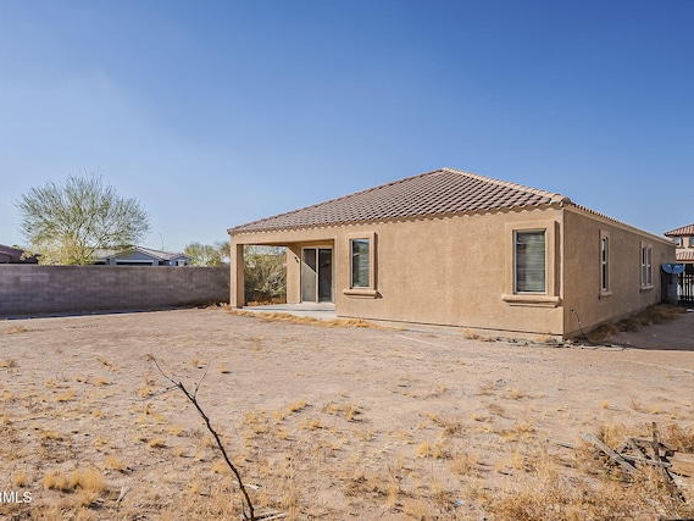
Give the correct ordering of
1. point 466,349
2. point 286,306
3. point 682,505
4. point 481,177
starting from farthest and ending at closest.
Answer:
point 286,306, point 481,177, point 466,349, point 682,505

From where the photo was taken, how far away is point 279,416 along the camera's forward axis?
4.88 meters

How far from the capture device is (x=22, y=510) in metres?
2.87

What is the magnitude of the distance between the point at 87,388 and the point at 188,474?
3465 millimetres

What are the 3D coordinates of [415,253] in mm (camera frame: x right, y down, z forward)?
(1965, -211, 12309)

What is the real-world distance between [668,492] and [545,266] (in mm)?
7559

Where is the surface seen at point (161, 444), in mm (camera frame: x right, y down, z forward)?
(-1791, 1778, 4036)

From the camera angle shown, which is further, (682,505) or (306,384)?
(306,384)

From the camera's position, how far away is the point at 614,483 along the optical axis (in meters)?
3.36

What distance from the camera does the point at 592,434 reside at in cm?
437

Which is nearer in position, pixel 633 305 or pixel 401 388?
pixel 401 388

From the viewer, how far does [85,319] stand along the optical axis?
597 inches

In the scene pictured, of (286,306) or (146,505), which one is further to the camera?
(286,306)

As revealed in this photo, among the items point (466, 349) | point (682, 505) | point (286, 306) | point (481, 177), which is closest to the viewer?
point (682, 505)

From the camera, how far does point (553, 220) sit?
10.0 metres

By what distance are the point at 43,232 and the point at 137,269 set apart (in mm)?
8442

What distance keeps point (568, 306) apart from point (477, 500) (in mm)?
8373

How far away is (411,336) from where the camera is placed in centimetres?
1121

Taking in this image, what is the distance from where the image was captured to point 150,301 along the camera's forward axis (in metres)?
19.6

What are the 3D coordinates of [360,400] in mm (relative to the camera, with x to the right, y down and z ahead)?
(173, 1849, 5594)

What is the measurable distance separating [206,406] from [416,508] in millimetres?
3174

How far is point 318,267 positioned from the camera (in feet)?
59.2

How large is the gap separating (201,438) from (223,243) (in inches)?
827
